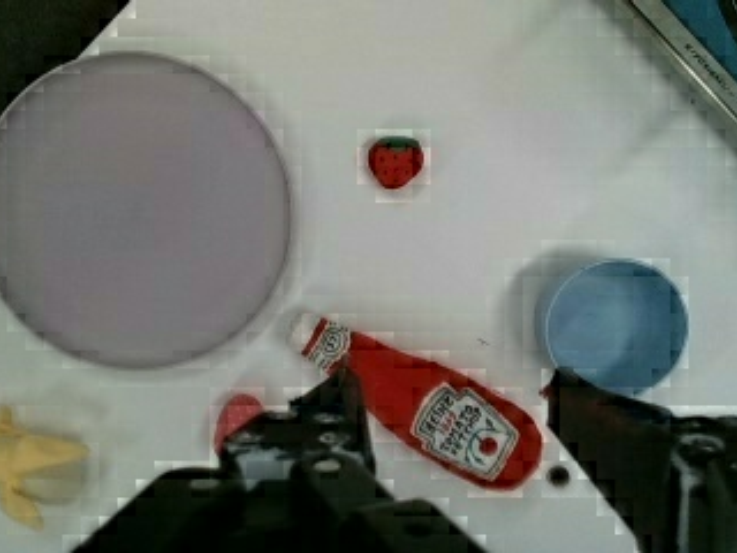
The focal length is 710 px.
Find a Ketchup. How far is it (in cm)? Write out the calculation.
Pixel: (459, 422)
Opposite edges: (296, 326), (535, 469)
Apparent size = √((535 − 296)² + (469 − 326)²) = 279 px
Physical size ≈ 20.9 cm
Depth = focal length × physical size ÷ apparent size = 710 × 20.9 ÷ 279 = 53.2 cm
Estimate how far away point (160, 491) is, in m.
0.103
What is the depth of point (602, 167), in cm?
58.0
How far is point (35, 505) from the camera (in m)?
0.559
